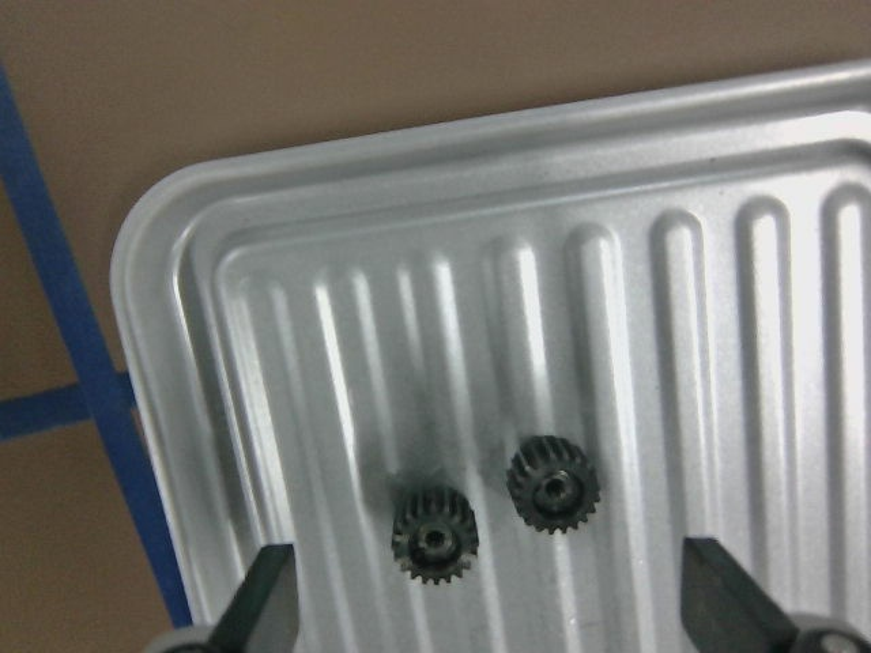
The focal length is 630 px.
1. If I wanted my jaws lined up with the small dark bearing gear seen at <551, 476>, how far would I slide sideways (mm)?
Right 16 mm
